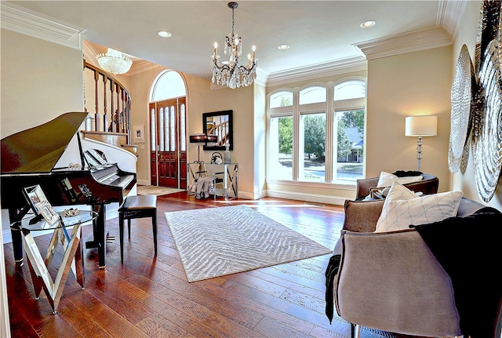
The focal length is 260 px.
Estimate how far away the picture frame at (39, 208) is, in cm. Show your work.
Edge pixels: (29, 186), (54, 226)
Actual size ≈ 38.8 cm
Size in the image = √((54 − 29)² + (226 − 186)²) = 47 px
Depth = focal length × actual size ÷ size in the image = 260 × 38.8 ÷ 47 = 214.6 cm
